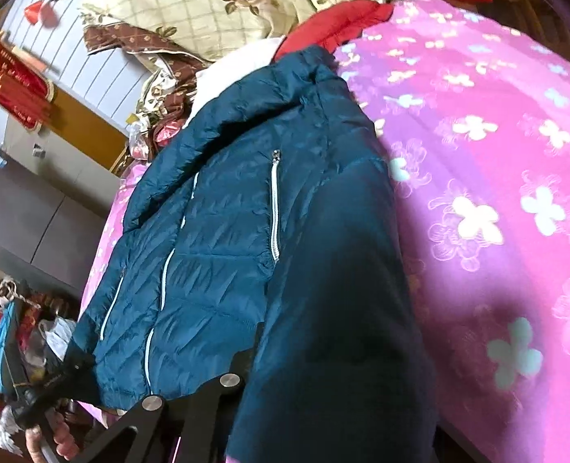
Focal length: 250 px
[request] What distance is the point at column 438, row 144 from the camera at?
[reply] 191 mm.
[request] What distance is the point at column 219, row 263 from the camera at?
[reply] 229 mm.
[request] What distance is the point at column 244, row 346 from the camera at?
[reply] 163 mm.
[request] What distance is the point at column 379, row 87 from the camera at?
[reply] 292 mm.
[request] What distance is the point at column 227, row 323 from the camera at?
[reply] 185 mm.
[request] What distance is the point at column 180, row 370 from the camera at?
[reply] 183 mm.
